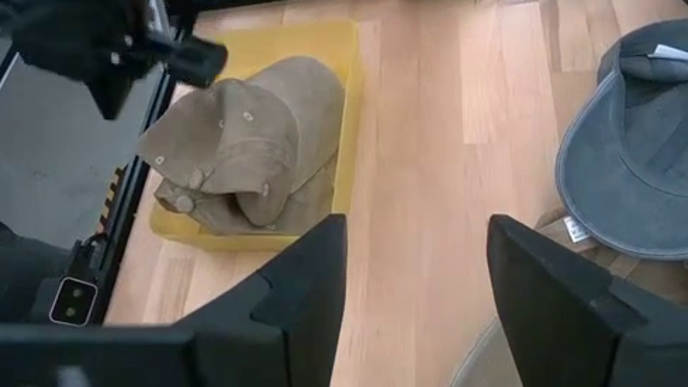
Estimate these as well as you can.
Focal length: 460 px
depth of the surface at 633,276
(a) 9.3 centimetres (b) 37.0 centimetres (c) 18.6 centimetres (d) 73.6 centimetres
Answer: b
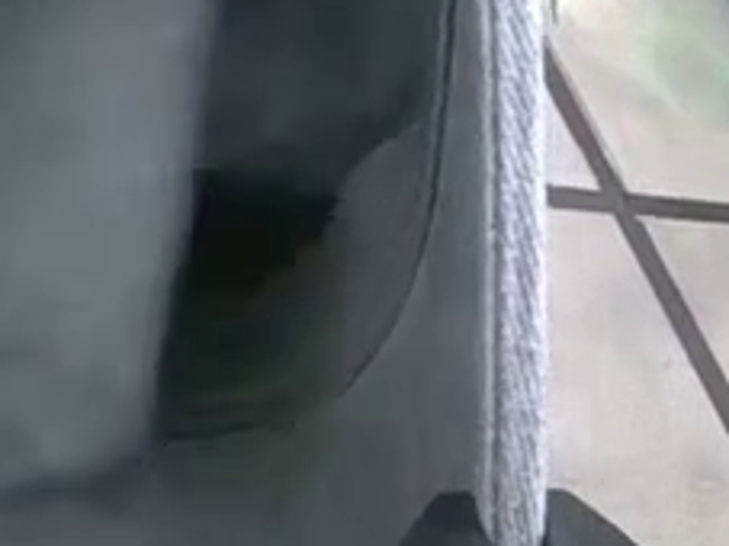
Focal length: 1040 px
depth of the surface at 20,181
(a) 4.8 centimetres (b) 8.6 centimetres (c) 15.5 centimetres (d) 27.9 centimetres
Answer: c
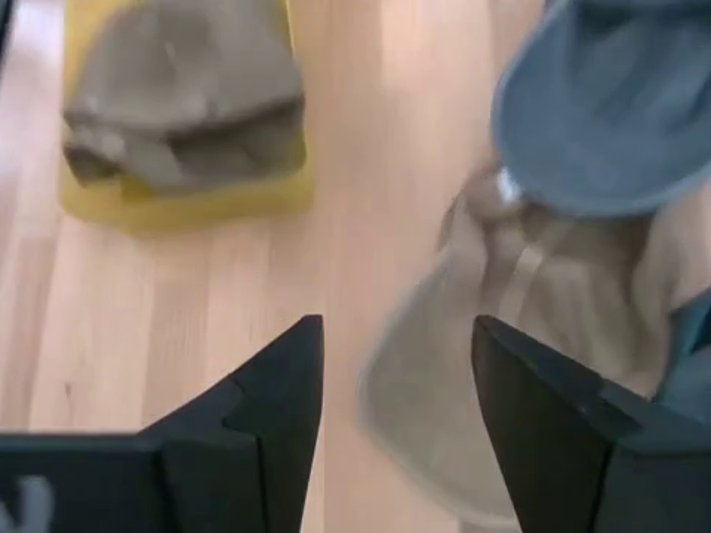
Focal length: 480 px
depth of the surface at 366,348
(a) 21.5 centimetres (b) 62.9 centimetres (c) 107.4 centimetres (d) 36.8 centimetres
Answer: d
